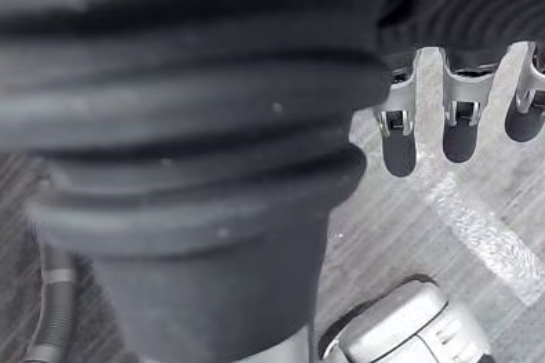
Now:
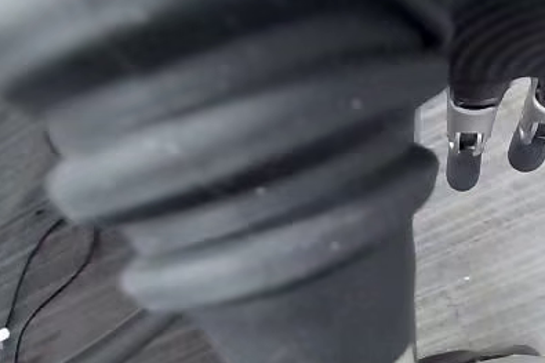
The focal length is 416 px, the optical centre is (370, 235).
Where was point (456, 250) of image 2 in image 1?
hidden
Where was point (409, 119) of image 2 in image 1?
on the gripper
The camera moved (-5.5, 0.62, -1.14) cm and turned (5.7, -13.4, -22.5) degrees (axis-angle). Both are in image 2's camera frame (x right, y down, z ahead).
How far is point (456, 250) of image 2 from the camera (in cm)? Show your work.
Same point in image 1: hidden, so can't triangulate
Depth ≈ 62.4 cm
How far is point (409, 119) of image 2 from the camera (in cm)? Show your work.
Same point in image 1: it moves with the camera, so can't triangulate
Depth ≈ 6.0 cm
